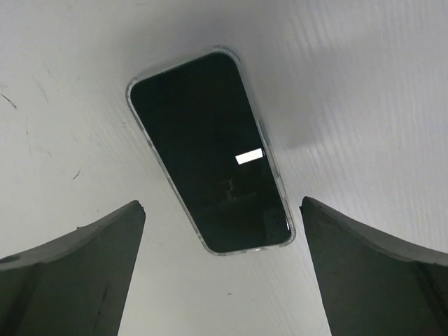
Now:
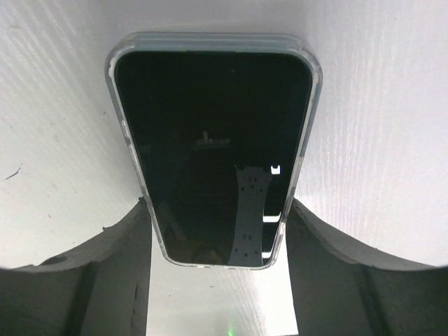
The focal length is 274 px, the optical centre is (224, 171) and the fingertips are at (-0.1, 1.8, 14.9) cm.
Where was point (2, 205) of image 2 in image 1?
[70, 202]
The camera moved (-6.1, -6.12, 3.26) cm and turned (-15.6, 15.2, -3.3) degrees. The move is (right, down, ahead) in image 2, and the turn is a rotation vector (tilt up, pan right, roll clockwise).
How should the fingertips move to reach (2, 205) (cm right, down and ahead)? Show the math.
Same point in image 1: (70, 202)
Lens distortion: small
Without the rotation = (70, 202) rotated by (15.6, -15.2, 3.3) degrees = (-48, 111)
Parallax in y = 111 − 205 = -94 px
Pixels from centre = 111 − 171 = -60 px
Depth = (focal length × move down − pixels from centre × move ahead) / parallax = (274 × (-6.12) − (-60) × 3.26) / (-94) = (-1676.88 − (-195.6)) / (-94) = -1481.28 / (-94) = 15.8 cm
Right of the camera ≈ -13.0 cm
Down from the camera ≈ 2.0 cm
Offset = (right, down, depth) − fingertips = (-13.0, 2.0, 15.8) − (-0.1, 1.8, 14.9) = (-12.9, 0.2, 0.9) cm
Between the fingers? no
